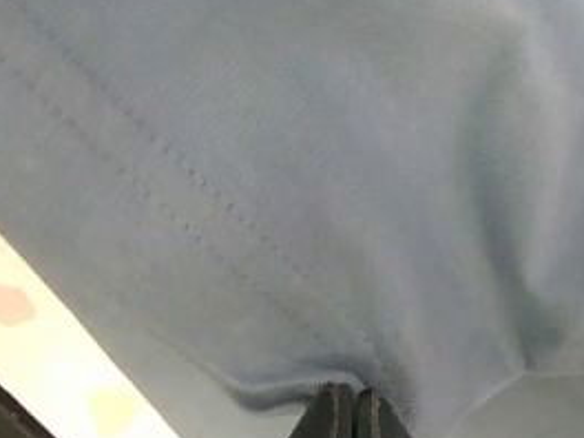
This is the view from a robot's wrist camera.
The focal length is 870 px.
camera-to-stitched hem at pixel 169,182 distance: 15.7 cm.
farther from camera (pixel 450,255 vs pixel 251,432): Pixel 251,432.
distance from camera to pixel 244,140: 15.7 cm.
